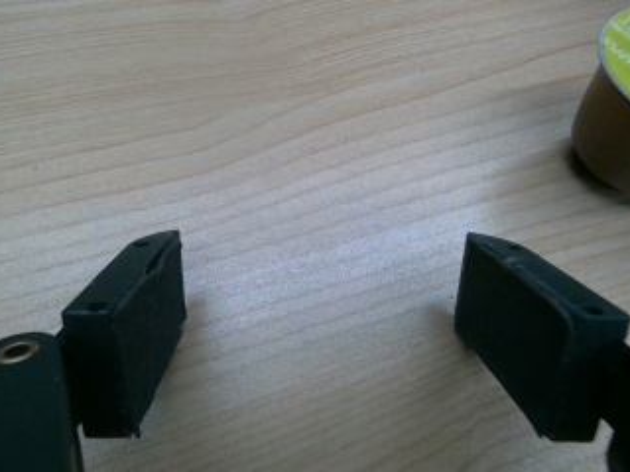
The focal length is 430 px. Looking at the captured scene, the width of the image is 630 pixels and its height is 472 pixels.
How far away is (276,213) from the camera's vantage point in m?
0.12

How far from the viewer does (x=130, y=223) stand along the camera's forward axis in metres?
0.12

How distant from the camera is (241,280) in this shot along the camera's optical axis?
11.1 centimetres

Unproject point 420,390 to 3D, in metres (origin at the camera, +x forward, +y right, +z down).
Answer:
(0.101, 0.024, 0.036)

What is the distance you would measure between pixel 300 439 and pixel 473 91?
4.96 inches

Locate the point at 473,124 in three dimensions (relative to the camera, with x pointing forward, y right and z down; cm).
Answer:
(14.5, 5.2, -3.6)

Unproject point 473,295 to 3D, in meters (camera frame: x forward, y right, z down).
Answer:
(0.087, 0.031, 0.012)

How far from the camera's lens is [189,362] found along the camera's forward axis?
100mm

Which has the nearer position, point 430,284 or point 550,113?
point 430,284

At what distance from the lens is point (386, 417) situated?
9.8cm

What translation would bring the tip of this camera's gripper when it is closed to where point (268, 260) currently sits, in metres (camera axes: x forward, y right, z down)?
(0.001, -0.013, -0.001)

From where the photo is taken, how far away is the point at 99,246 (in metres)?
0.11

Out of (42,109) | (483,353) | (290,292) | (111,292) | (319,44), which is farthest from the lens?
(319,44)

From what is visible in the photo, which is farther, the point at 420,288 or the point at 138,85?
the point at 138,85

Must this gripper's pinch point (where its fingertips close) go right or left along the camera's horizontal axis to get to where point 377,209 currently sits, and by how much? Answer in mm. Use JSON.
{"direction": "right", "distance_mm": 18}

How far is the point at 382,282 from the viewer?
0.11 meters

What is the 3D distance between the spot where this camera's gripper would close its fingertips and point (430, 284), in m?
0.03

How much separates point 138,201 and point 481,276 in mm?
92

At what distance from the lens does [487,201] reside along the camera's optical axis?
0.426 ft

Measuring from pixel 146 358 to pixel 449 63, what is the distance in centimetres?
14.4

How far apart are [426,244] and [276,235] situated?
4.1 cm

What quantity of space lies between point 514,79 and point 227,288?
0.411 ft

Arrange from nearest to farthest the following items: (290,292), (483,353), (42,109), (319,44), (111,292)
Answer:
(111,292)
(483,353)
(290,292)
(42,109)
(319,44)

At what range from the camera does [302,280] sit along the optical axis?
11.3cm

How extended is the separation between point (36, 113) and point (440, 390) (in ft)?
0.48

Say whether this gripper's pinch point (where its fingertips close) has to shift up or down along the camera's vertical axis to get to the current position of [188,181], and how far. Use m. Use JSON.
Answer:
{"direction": "up", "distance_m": 0.024}

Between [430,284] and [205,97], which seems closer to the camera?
[430,284]
